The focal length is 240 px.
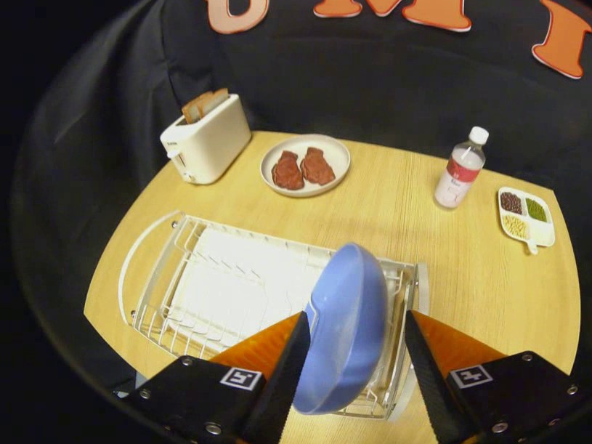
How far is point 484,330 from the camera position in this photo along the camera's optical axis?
236 millimetres

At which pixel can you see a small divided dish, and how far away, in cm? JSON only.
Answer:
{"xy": [526, 217], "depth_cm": 29.4}

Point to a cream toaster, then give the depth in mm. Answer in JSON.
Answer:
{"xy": [207, 139], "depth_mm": 454}

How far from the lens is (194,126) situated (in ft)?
1.407

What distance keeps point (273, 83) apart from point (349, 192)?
41.2cm

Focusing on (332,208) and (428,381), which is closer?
(428,381)

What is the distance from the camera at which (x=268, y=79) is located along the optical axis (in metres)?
0.533

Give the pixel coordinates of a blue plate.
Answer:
(349, 326)

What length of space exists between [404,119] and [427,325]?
516 mm

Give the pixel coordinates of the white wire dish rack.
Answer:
[189,228]

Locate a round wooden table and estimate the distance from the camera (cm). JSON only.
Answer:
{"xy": [450, 268], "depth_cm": 30.9}

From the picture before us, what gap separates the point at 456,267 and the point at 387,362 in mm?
202

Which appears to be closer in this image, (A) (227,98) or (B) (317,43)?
(B) (317,43)

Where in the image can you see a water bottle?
(461,168)

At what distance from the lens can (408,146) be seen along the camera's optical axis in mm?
505

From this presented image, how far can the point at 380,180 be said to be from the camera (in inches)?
17.29

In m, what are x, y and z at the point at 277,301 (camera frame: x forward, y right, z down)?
(0.339, -0.033, 0.134)

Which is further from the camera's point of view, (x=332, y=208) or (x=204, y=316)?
(x=332, y=208)

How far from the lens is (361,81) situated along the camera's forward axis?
0.429 meters

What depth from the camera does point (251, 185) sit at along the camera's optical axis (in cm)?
50.6

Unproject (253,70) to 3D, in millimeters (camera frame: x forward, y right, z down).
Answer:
(526, -150, -471)

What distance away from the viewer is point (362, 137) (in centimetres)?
55.2

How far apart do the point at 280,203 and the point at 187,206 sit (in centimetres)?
23.9
